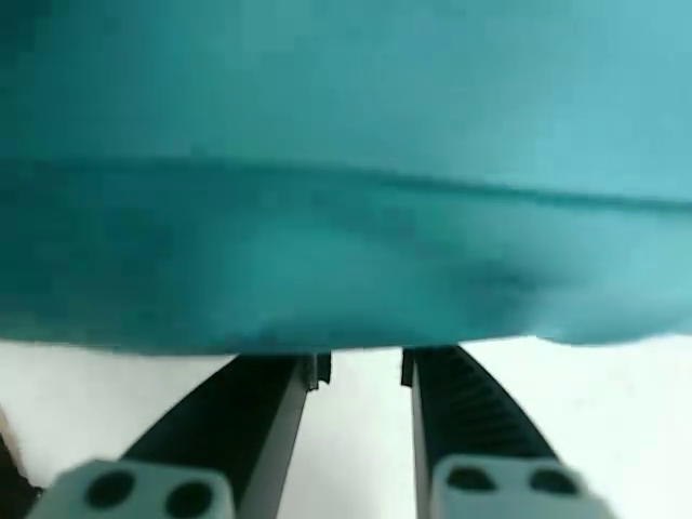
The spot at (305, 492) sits 19 cm from the camera.
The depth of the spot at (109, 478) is 7 cm.
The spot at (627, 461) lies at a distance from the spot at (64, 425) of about 20 cm.
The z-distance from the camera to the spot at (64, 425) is 17 cm.
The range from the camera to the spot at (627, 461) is 17 cm.
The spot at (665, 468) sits 18 cm from the camera.
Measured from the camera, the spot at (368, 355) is 14 cm away.
